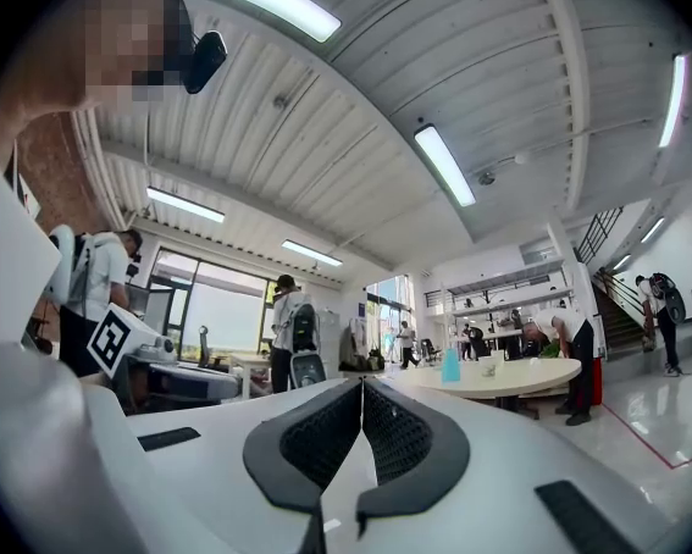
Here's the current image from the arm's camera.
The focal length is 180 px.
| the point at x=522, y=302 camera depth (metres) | 1.92 |
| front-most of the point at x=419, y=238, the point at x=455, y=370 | point at x=455, y=370 |
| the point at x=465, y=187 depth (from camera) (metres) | 1.69 |
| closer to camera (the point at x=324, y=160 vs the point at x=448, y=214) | point at x=324, y=160 |
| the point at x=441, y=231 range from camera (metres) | 3.03 |
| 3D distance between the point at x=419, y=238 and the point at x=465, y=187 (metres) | 1.64 |
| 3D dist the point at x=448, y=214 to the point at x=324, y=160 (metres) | 2.01 |
